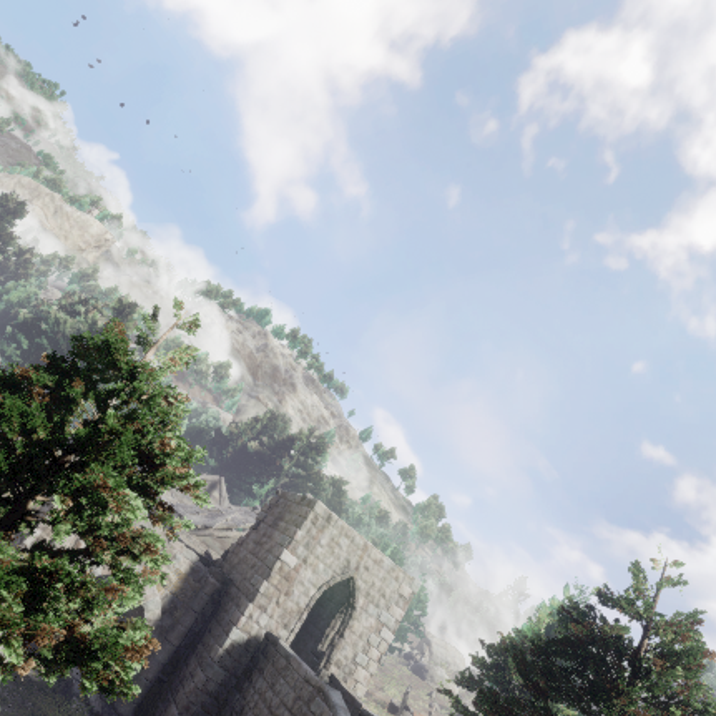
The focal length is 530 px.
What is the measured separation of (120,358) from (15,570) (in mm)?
3244

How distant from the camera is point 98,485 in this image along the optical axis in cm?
766

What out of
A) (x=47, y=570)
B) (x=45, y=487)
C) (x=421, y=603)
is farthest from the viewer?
(x=421, y=603)

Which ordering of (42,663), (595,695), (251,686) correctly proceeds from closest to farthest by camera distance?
(42,663), (595,695), (251,686)

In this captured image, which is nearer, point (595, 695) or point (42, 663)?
point (42, 663)

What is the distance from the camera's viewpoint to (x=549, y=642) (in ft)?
46.4

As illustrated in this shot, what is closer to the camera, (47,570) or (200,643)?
(47,570)

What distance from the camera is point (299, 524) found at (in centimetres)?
2120

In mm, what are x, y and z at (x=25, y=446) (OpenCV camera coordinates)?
(-4848, 1256, 7897)

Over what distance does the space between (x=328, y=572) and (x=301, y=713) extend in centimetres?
574

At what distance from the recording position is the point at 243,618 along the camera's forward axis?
19651mm

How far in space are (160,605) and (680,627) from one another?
55.5 ft

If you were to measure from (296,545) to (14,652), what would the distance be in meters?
15.0

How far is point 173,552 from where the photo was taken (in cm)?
2113

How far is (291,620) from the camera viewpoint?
20538 mm

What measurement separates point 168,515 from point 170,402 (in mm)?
1882

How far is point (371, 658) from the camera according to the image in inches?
861

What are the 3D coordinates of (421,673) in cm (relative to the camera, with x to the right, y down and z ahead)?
(726, 3607, 6539)

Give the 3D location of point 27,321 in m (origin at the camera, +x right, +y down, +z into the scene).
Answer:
(-28.29, -3.24, 45.23)

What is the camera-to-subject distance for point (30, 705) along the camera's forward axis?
1847cm

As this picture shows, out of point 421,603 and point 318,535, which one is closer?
point 318,535

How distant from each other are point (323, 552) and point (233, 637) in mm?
4138

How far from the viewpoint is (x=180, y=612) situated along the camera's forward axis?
2113cm
